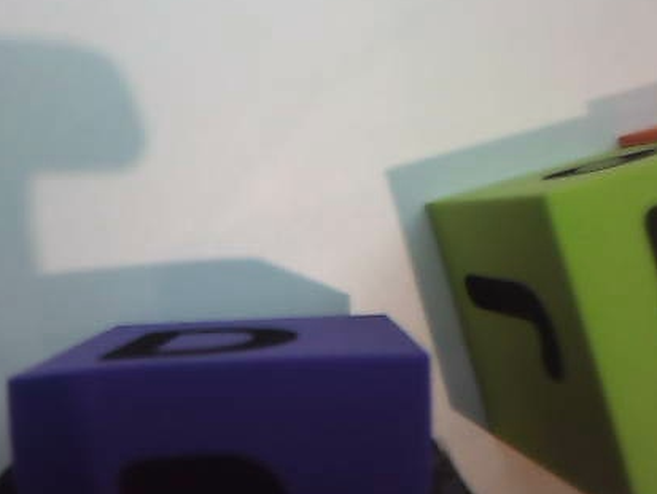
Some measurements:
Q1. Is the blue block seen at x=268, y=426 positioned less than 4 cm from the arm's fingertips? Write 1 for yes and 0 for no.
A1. 1

